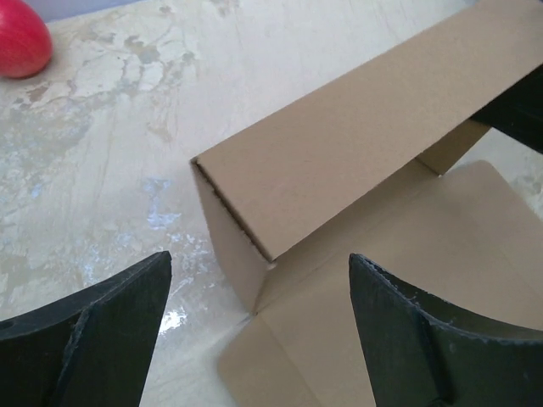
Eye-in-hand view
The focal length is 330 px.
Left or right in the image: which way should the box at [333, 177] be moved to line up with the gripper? left
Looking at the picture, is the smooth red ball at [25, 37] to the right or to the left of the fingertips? left
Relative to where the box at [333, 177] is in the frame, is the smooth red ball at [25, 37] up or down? up
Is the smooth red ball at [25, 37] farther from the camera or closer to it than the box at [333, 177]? farther
